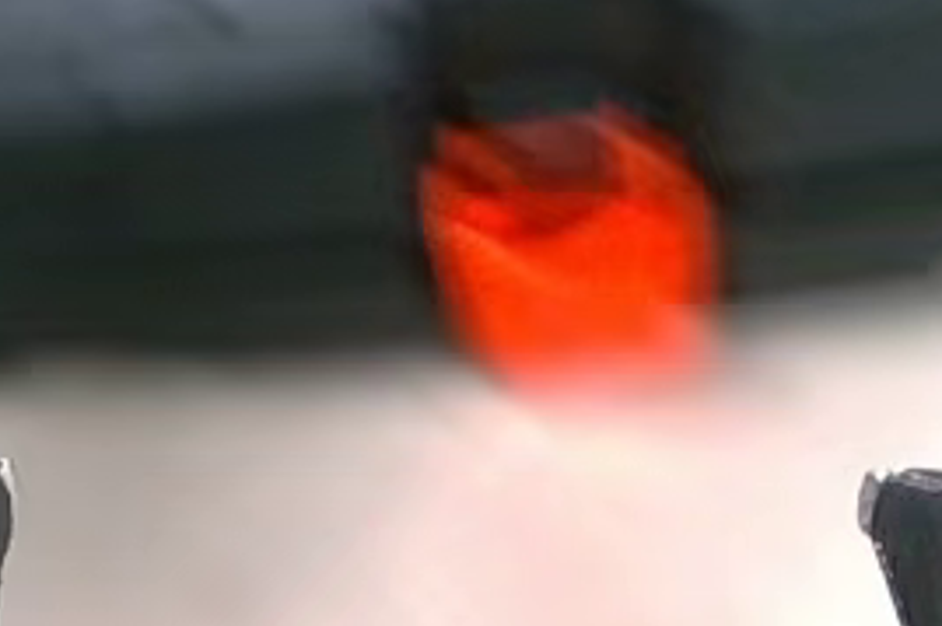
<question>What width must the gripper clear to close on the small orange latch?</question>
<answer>Looks like 0.039 metres.</answer>
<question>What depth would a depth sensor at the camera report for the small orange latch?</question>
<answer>0.189 metres or so.</answer>
